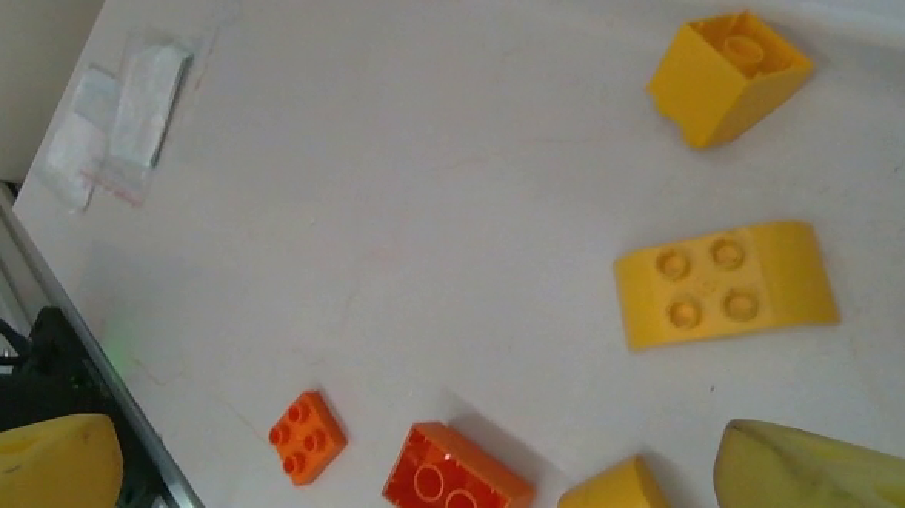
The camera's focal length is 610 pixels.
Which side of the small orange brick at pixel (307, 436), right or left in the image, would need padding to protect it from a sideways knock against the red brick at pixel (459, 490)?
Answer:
Right.
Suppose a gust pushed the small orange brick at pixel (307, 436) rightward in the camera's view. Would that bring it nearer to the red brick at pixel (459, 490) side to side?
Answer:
Yes.
